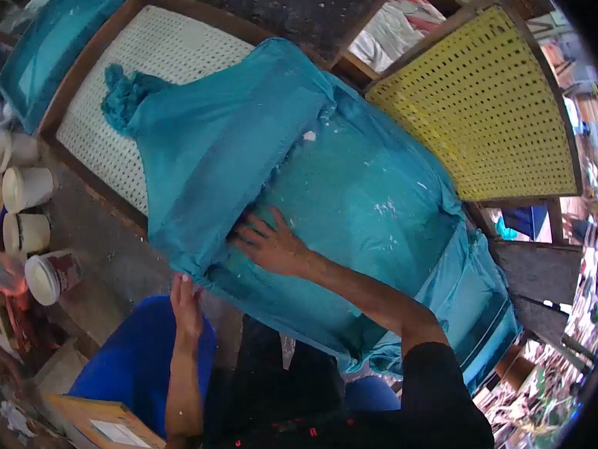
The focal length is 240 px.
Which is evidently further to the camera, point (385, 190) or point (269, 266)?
point (385, 190)

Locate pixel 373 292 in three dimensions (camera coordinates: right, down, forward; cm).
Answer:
(14.2, 12.5, 41.2)

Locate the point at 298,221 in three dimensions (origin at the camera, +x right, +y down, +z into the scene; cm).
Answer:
(-0.2, -0.8, 53.4)

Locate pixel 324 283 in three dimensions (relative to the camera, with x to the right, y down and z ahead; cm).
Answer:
(5.0, 11.0, 43.4)

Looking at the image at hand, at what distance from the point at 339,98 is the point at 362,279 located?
380mm

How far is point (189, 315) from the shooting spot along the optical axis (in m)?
0.410

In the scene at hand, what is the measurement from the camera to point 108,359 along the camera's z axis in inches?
21.78

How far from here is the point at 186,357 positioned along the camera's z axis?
37.4 centimetres

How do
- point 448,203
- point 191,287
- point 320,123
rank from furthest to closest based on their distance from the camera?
point 448,203
point 320,123
point 191,287

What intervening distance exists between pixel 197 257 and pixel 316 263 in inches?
9.21

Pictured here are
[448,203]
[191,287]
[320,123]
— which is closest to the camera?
[191,287]

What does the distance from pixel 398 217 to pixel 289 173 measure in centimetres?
30.4

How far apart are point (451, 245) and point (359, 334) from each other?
362 mm

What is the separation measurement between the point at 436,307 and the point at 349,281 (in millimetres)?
383

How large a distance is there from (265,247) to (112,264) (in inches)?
47.85

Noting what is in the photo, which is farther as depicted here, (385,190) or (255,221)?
(385,190)

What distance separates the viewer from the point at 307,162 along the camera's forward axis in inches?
20.25

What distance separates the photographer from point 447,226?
0.552 m

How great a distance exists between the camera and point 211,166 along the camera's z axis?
1.309ft

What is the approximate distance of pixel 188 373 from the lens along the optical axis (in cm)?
35.9

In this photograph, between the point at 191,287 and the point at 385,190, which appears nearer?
the point at 191,287

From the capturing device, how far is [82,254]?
3.273ft

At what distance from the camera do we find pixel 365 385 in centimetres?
141.7
